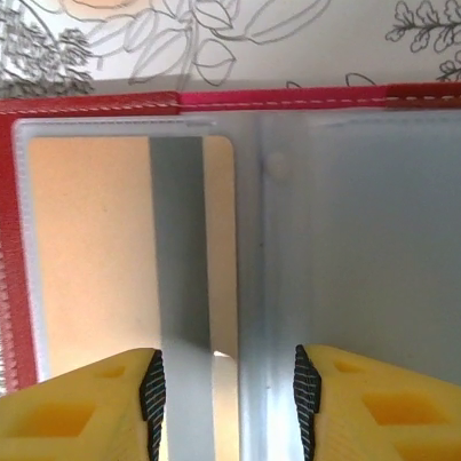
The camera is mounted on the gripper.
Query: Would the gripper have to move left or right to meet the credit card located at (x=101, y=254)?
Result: left
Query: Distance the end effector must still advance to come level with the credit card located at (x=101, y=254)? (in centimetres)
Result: 2.4 centimetres
